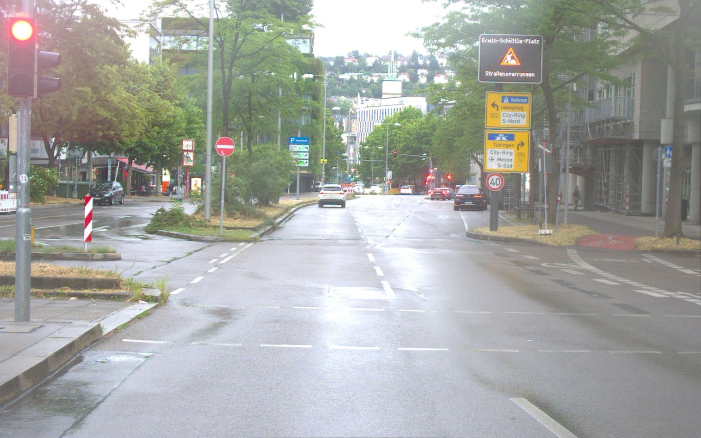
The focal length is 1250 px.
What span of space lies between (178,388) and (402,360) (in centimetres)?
267

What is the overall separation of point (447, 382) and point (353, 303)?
7.02 m

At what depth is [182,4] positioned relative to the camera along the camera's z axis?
160 feet

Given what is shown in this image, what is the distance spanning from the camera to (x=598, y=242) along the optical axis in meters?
37.8

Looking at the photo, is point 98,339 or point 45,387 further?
point 98,339

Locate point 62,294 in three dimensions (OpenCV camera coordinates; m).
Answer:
(-3.81, 1.06, 16.70)

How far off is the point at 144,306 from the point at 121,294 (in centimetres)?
73

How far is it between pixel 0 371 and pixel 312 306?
25.5ft

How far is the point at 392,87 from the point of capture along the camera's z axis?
41902mm

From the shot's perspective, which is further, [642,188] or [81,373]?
[642,188]

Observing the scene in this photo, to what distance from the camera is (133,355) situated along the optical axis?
37.7ft

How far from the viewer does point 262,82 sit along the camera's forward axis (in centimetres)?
5649

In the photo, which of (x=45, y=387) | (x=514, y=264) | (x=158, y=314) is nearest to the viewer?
(x=45, y=387)

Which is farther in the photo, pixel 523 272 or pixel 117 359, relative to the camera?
pixel 523 272

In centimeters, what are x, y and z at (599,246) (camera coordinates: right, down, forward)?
(732, 94, 3643)

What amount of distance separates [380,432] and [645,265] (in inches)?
855

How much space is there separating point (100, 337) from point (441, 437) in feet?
16.3

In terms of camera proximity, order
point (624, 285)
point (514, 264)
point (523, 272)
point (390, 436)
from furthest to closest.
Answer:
point (514, 264) → point (523, 272) → point (624, 285) → point (390, 436)

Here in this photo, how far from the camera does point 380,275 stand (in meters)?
23.5

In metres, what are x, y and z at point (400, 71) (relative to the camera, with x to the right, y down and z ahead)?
(1.76, -4.79, 42.08)

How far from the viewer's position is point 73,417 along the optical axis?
8.54m

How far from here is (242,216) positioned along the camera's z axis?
158ft

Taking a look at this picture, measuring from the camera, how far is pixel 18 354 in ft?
34.4
